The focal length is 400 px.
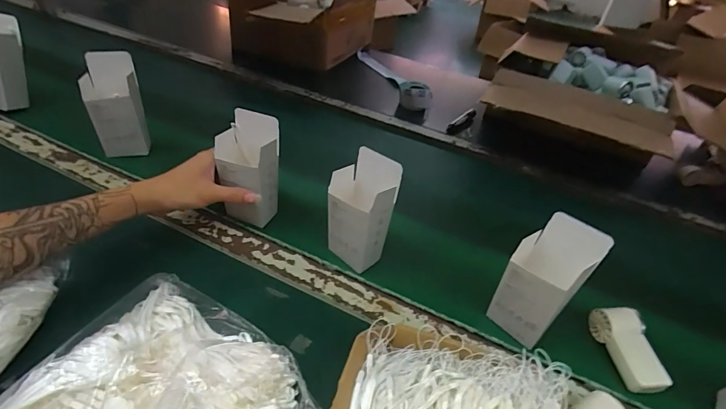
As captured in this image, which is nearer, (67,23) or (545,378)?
(545,378)

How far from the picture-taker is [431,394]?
36.4 centimetres

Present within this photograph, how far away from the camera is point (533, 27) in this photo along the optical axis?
94.4cm

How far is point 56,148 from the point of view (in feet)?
2.051

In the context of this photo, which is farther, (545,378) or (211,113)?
(211,113)

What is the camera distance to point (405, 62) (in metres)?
1.139

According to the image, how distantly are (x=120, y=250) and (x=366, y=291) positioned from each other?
0.319 m

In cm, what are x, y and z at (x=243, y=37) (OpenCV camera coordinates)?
(-28.8, -40.1, 95.1)

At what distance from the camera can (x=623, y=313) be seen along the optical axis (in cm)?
46.9

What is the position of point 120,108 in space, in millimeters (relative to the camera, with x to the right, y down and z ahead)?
(-370, -147, 604)

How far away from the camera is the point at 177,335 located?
37.0 centimetres

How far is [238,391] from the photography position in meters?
0.345

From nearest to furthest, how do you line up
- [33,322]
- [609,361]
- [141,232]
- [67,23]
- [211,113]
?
[33,322] < [609,361] < [141,232] < [211,113] < [67,23]

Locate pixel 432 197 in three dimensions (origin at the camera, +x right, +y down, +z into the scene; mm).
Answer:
(134, -14, 763)

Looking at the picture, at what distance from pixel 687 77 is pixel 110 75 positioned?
2.616 m

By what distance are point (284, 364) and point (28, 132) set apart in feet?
1.960

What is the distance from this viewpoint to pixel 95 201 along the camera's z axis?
431mm

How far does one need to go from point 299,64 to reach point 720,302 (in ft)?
3.264

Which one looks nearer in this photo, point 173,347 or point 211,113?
point 173,347

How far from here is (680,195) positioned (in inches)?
30.37

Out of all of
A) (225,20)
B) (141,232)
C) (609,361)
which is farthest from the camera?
(225,20)

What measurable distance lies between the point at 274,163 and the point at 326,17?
591 mm

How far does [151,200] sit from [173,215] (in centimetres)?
7.5
